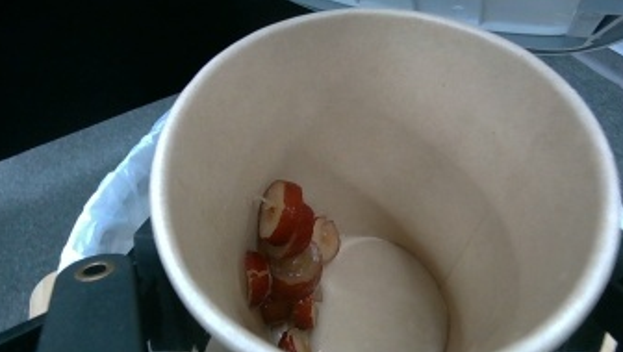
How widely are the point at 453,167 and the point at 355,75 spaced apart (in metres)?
0.04

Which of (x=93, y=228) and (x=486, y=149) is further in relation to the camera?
(x=93, y=228)

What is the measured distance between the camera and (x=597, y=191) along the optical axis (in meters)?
0.07

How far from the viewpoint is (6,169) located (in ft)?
4.84

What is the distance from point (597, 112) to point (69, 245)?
156.9 cm

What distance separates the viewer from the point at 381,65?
0.357ft

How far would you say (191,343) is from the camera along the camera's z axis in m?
0.08

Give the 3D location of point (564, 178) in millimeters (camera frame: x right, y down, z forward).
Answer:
(50, 1, 78)

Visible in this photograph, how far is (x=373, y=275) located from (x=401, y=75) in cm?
8.6

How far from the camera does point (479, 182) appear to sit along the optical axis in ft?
0.36

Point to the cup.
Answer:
[386,199]

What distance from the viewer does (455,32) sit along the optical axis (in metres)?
0.09

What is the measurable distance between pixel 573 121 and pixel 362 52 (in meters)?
0.05

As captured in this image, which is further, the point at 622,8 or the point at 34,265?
the point at 34,265

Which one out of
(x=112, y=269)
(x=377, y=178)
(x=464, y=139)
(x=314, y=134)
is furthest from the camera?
(x=377, y=178)

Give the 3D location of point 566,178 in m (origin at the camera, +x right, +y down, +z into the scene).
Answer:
(0.050, 0.001, 0.077)

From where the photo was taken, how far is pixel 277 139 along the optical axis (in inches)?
4.74

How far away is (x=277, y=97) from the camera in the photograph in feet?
0.35
